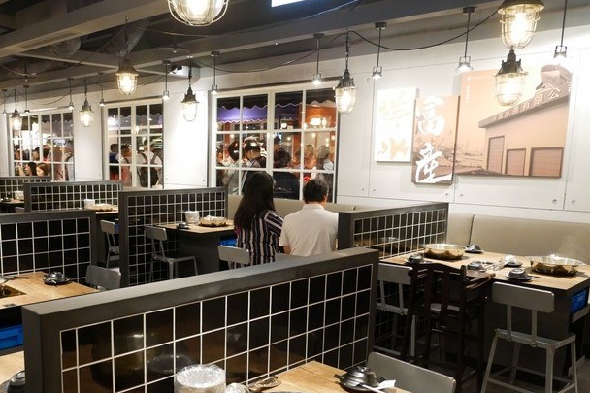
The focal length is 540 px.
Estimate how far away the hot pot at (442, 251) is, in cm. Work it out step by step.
Edge pixels: (423, 249), (464, 253)
True size ~ 32.1 cm
Size in the image = sqrt((464 - 423)**2 + (253 - 249)**2) = 41 px
Distance from the camera = focal length * true size / size in the image = 540 * 32.1 / 41 = 422.8 cm
